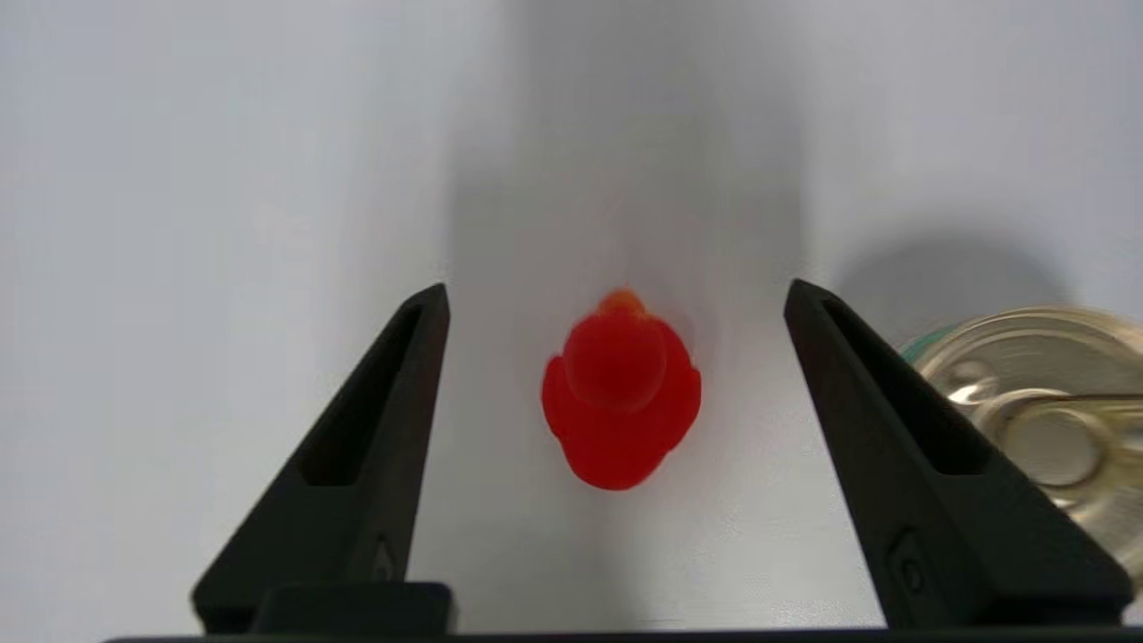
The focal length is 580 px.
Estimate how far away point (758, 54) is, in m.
0.179
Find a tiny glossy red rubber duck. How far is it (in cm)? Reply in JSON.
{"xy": [621, 396], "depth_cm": 15.3}
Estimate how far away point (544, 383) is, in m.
0.180
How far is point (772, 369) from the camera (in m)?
0.175
